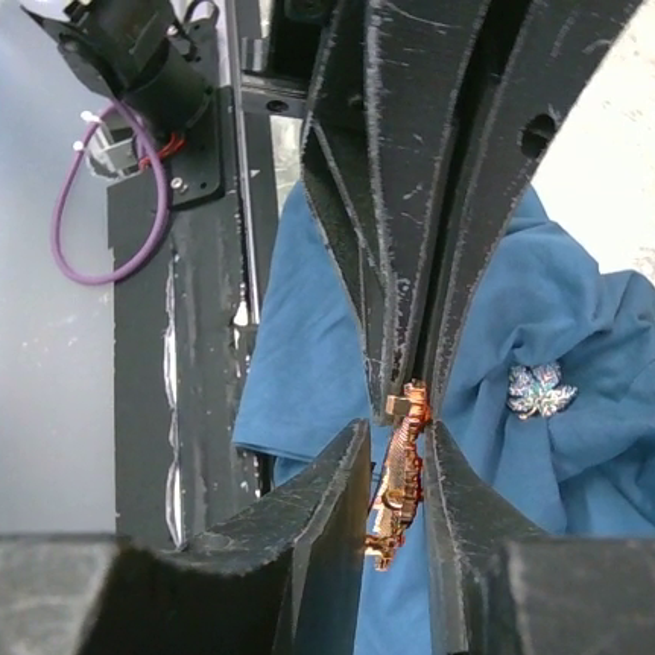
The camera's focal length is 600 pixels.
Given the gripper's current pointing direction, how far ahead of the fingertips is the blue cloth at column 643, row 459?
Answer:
approx. 87 mm
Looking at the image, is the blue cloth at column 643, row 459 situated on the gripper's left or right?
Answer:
right
